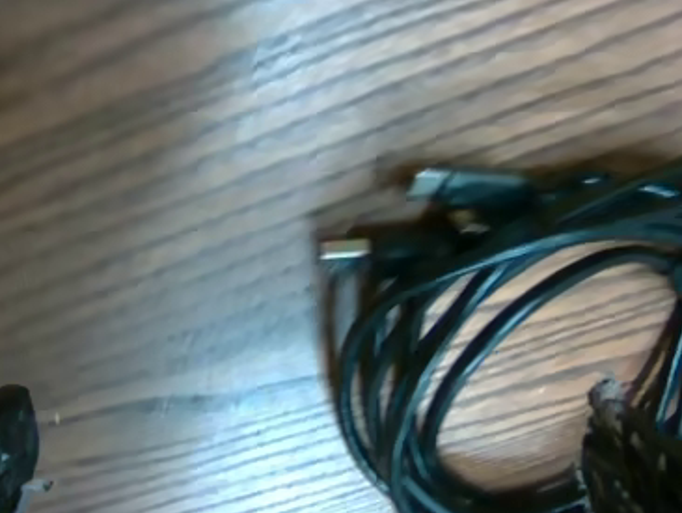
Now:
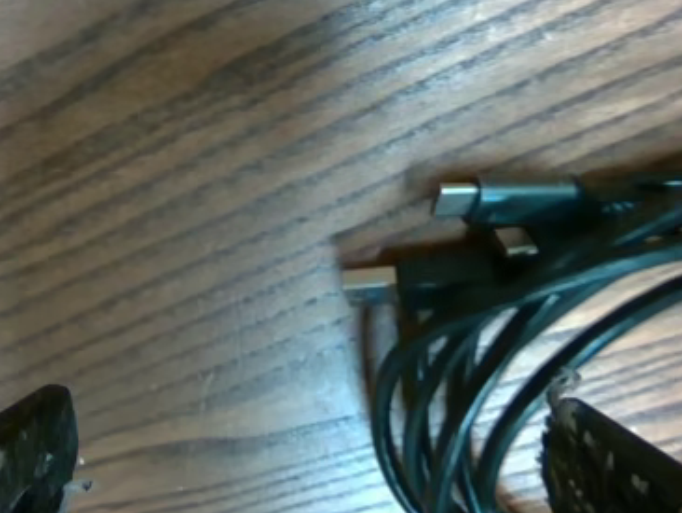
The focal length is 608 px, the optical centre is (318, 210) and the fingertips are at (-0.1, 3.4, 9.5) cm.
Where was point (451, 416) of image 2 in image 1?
[405, 377]
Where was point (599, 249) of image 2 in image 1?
[539, 228]
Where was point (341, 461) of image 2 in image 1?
[300, 418]
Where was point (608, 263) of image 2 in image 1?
[548, 238]
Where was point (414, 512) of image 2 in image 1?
[364, 461]
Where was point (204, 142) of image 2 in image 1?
[205, 119]
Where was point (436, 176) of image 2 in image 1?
[405, 164]
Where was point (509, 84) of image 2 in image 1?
[466, 91]
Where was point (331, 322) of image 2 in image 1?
[303, 289]
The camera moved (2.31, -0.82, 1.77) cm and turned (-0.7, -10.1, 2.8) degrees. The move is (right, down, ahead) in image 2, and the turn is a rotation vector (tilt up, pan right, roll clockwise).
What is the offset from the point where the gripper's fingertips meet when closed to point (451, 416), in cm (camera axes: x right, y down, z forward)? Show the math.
Match in image 1: (405, 377)
Lens distortion: small
With the camera's turn undone = (405, 377) rotated by (0.7, 10.1, -2.8) degrees = (526, 369)
Parallax in x = 526 - 451 = 75 px
Pixels from centre = 526 - 318 = 208 px
Depth = (focal length * move right - pixels from centre * move ahead) / parallax = (608 * 2.31 - 208 * 1.77) / 75 = (1404.48 - 368.16) / 75 = 1036.32 / 75 = 13.8 cm
Right of the camera = (x - centre x) * depth / focal length = (451 - 318) * 13.8 / 608 = 3.0 cm
Down from the camera = (y - centre y) * depth / focal length = (416 - 210) * 13.8 / 608 = 4.7 cm
From the fingertips = (right, down, depth) - fingertips = (3.0, 4.7, 13.8) - (-0.1, 3.4, 9.5) = (3.1, 1.3, 4.3) cm
Between the fingers? no
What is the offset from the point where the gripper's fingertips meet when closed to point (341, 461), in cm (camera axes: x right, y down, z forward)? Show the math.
Match in image 1: (300, 418)
Lens distortion: small
With the camera's turn undone = (300, 418) rotated by (0.7, 10.1, -2.8) degrees = (418, 410)
Parallax in x = 418 - 341 = 77 px
Pixels from centre = 418 - 318 = 100 px
Depth = (focal length * move right - pixels from centre * move ahead) / parallax = (608 * 2.31 - 100 * 1.77) / 77 = (1404.48 - 177) / 77 = 1227.48 / 77 = 15.9 cm
Right of the camera = (x - centre x) * depth / focal length = (341 - 318) * 15.9 / 608 = 0.6 cm
Down from the camera = (y - centre y) * depth / focal length = (461 - 210) * 15.9 / 608 = 6.6 cm
From the fingertips = (right, down, depth) - fingertips = (0.6, 6.6, 15.9) - (-0.1, 3.4, 9.5) = (0.7, 3.2, 6.4) cm
Between the fingers? no
